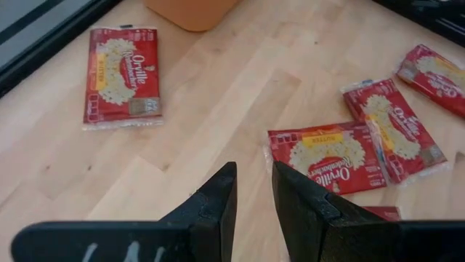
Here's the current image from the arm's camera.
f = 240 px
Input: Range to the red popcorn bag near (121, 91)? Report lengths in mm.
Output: Its depth is about 336 mm.
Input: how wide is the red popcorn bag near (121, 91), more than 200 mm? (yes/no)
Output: No
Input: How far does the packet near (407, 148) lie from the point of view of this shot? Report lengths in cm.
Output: 36.2 cm.
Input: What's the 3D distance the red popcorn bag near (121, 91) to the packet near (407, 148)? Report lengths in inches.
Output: Close to 17.3 in.
